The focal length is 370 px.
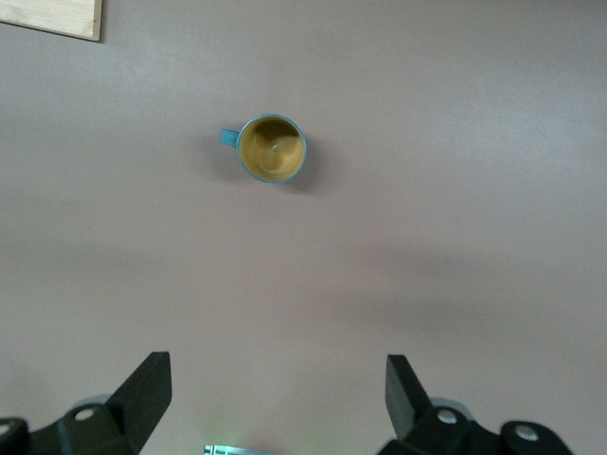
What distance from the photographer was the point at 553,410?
2.094ft

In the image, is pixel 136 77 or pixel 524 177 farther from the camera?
pixel 524 177

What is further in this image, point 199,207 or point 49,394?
point 49,394

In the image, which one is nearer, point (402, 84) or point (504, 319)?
point (402, 84)

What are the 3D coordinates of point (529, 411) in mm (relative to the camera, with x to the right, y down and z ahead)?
(393, 321, 638)

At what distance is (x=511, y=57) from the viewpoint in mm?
506

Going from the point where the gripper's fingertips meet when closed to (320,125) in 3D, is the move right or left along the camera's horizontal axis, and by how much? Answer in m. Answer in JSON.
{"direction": "right", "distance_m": 0.031}

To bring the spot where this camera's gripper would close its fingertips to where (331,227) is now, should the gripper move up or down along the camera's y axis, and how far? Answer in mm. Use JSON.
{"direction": "up", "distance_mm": 63}

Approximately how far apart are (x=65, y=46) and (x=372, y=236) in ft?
1.650

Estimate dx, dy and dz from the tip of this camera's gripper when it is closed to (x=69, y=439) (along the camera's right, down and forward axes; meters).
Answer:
(-0.052, -0.004, -0.067)

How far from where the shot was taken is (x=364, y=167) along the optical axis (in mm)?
537

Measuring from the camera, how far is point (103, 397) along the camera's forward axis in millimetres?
600

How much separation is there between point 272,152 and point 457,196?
28.3 cm

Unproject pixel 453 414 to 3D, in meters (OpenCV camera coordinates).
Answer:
(0.042, 0.053, 0.103)

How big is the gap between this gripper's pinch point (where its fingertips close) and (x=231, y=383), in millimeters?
505

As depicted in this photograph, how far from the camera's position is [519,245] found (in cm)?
56.9

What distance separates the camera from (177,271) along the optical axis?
0.567 m

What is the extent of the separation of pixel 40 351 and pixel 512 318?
0.775 m

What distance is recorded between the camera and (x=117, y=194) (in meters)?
0.539

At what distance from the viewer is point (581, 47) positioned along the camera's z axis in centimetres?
50.5

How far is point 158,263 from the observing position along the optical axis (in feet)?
1.851

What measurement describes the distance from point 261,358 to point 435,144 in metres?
0.433

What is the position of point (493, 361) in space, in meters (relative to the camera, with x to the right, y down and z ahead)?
(0.317, 0.224, 0.614)

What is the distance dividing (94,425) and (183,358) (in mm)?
543

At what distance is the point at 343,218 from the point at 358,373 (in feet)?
0.875
